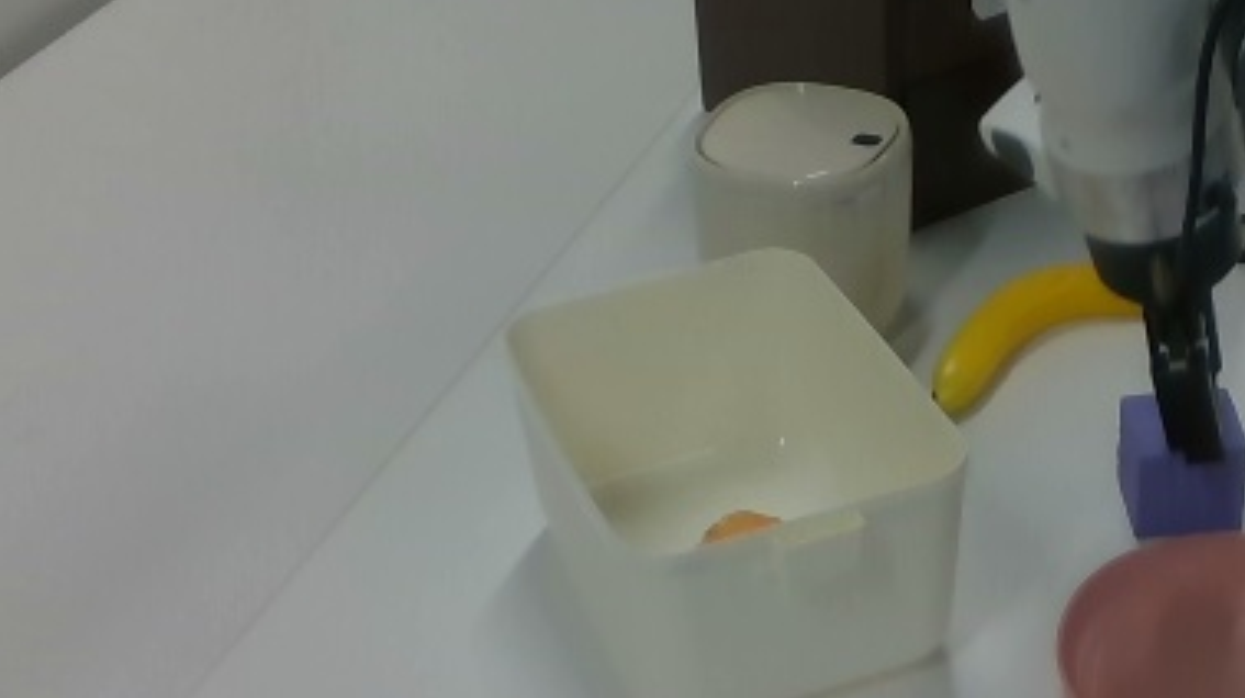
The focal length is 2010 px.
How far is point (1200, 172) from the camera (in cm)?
90.9
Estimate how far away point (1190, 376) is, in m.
0.973
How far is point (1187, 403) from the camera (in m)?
0.986
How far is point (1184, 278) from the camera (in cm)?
96.5
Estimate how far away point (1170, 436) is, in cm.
100.4
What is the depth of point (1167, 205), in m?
0.917
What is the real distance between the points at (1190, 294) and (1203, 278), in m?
0.011
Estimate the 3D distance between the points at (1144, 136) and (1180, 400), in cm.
15.7
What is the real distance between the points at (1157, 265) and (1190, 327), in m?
0.047
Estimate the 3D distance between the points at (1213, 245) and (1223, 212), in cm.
1.7
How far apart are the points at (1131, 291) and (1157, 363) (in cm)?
3.8
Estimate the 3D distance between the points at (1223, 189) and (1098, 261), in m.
0.085
